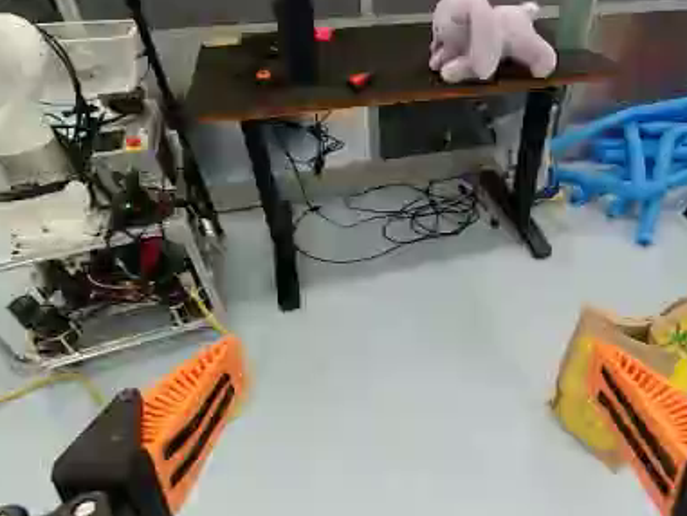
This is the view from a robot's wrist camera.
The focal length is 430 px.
### what is distance of the counter near (336, 96) to the camera
Answer in a sentence.
Relative to the camera, the counter near (336, 96) sits at a depth of 3.3 feet.

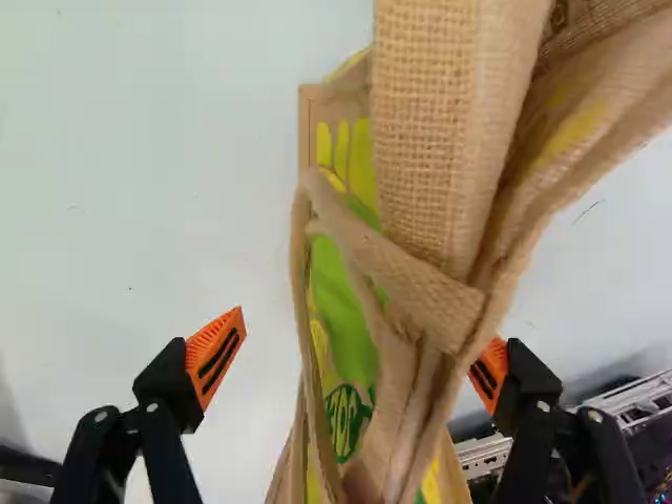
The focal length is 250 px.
### what is distance of the floor near (127, 159) to the camera
Answer in a sentence.
Relative to the camera, the floor near (127, 159) sits at a depth of 1.0 feet.

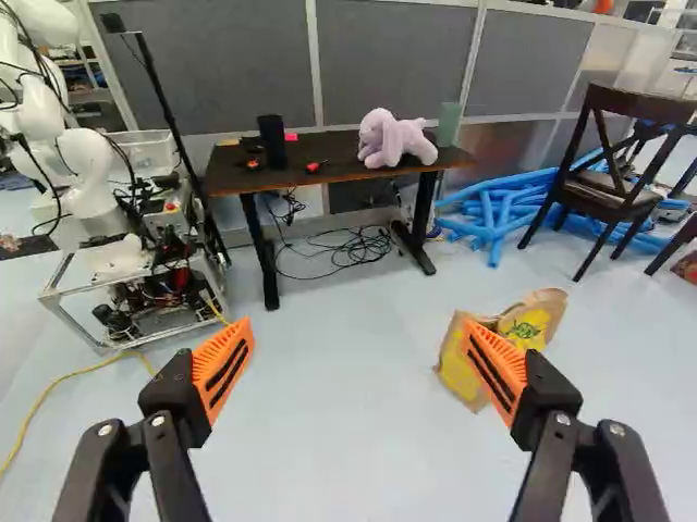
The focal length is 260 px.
### what is distance of the pale blue floor near (349, 457) to the camera
Answer in a sentence.
Relative to the camera, the pale blue floor near (349, 457) sits at a depth of 2.8 feet.

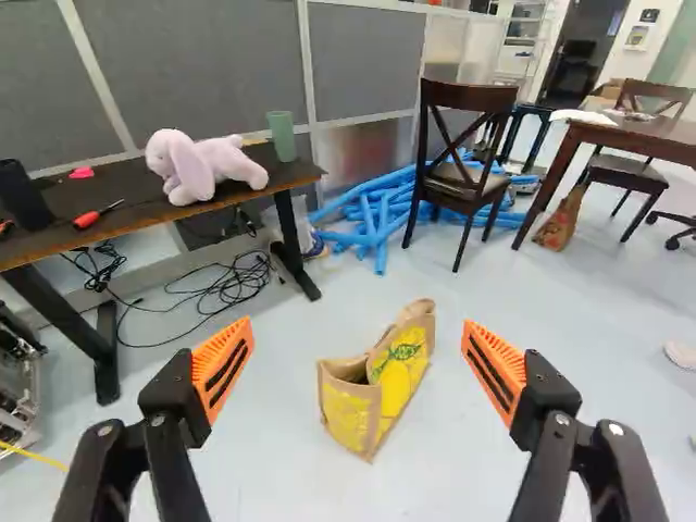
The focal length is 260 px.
### what is distance of the dark chair near (463, 173) to the camera
Answer in a sentence.
Relative to the camera, the dark chair near (463, 173) sits at a depth of 3.9 feet.

